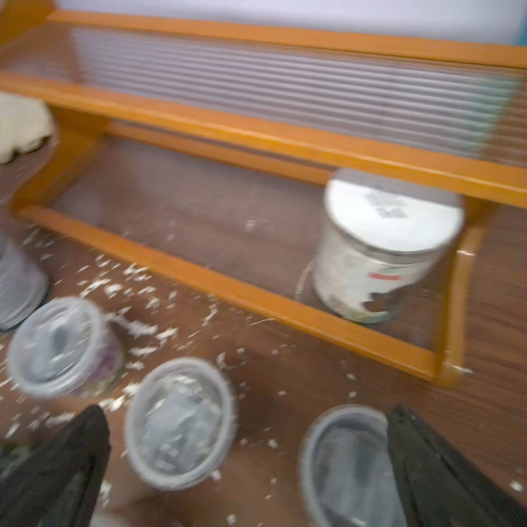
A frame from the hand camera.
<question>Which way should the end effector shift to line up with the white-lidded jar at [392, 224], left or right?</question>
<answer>right</answer>
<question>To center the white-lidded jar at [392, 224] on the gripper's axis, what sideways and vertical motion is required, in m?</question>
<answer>0.091 m right, 0.023 m up</answer>
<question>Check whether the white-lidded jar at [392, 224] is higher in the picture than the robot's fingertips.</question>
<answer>yes</answer>
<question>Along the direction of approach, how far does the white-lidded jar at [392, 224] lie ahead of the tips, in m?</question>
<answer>0.110 m</answer>
